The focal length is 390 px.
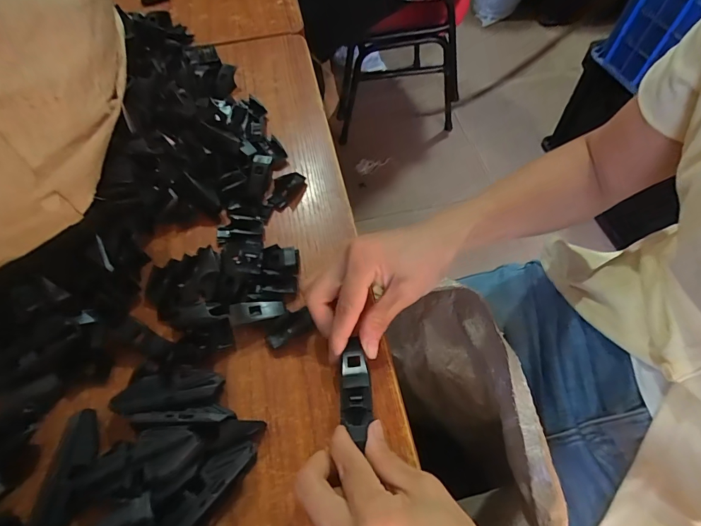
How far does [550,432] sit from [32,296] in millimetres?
452

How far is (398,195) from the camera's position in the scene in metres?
1.16

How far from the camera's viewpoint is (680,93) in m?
0.26

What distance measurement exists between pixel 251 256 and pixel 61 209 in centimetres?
13.6

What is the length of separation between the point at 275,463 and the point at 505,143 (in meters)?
1.29

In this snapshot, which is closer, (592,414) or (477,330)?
(592,414)

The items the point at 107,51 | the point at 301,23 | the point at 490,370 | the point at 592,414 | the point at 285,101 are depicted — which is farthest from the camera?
the point at 301,23

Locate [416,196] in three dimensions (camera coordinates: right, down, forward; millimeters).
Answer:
(198, -199, 1184)

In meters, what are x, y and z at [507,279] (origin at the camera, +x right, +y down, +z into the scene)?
(0.179, 0.019, 0.450)

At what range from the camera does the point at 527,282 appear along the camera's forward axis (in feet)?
1.42

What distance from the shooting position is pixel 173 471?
0.23m

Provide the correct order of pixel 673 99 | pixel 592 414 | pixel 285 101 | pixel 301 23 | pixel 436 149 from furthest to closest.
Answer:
pixel 436 149
pixel 301 23
pixel 285 101
pixel 592 414
pixel 673 99

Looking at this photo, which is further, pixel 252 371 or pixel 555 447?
pixel 555 447

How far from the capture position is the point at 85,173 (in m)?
0.29

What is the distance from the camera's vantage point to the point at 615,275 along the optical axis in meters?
0.35

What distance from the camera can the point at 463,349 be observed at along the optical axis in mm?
429

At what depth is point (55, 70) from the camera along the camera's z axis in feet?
0.83

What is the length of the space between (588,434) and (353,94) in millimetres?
1045

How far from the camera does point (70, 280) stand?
0.30m

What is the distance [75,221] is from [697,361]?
435mm

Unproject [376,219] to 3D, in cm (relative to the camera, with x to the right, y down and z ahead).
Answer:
(7.0, -12.0, 107.9)

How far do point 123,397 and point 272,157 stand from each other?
0.24 m

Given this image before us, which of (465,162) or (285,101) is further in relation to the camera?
(465,162)
